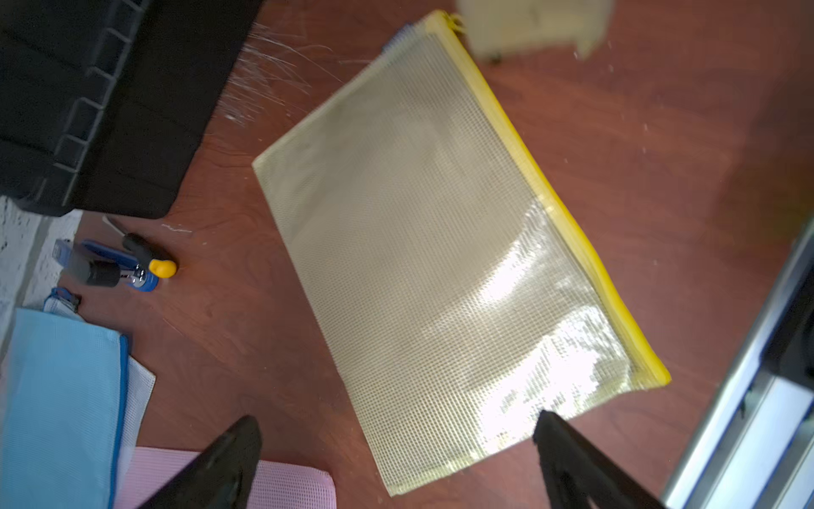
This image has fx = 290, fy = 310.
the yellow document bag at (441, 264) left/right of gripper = Right
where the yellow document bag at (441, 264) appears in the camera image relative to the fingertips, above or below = Above
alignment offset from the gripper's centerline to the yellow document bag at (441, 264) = Right: 1.4 in, then down: 1.3 in
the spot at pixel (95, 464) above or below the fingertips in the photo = Below
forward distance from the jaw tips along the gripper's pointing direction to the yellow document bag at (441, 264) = 6.5 in
